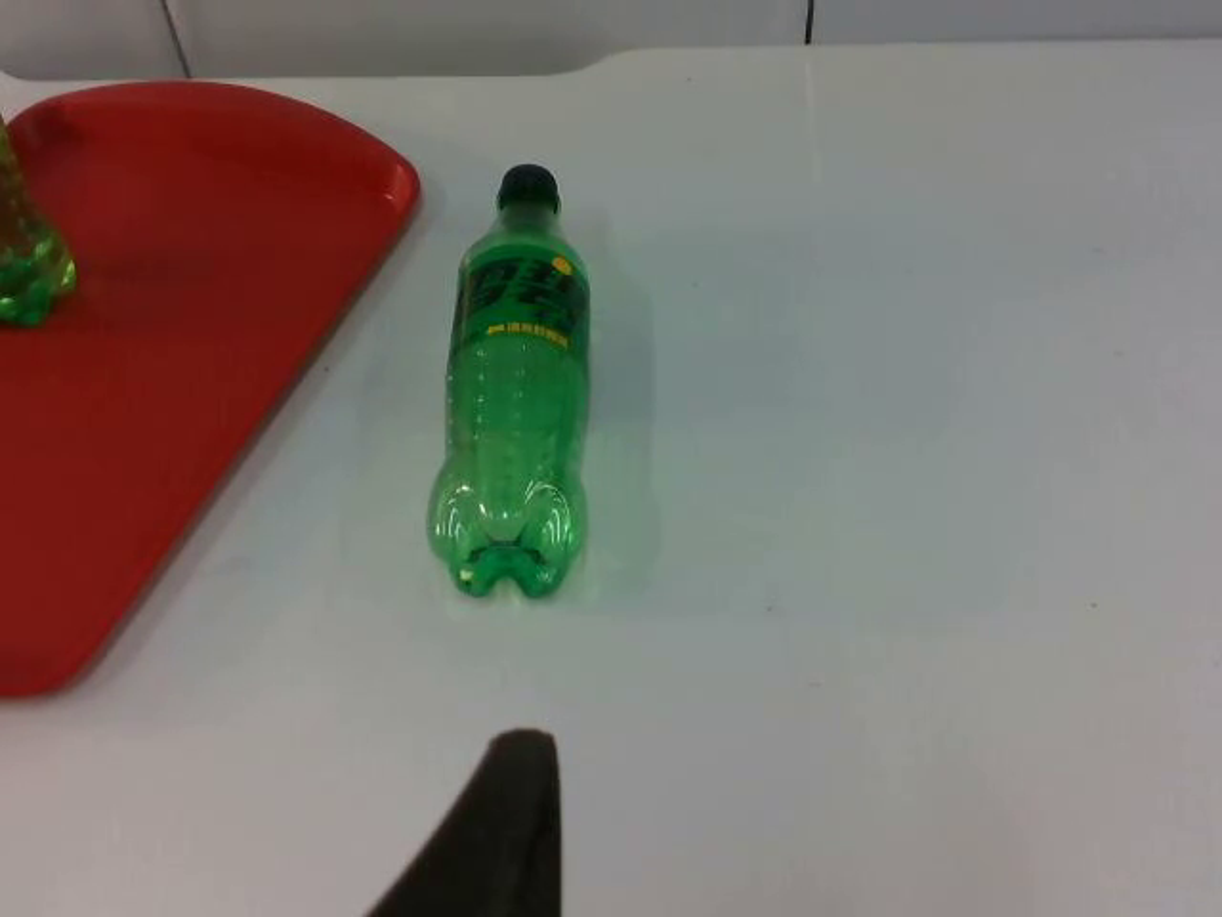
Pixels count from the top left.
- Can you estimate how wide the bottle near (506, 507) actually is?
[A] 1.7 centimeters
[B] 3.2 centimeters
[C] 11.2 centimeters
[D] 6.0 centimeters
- D
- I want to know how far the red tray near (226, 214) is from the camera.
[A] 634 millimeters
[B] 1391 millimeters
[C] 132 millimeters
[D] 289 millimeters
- A
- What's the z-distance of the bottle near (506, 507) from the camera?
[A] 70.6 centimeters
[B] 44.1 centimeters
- B
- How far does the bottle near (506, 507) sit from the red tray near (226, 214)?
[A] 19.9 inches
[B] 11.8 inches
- B
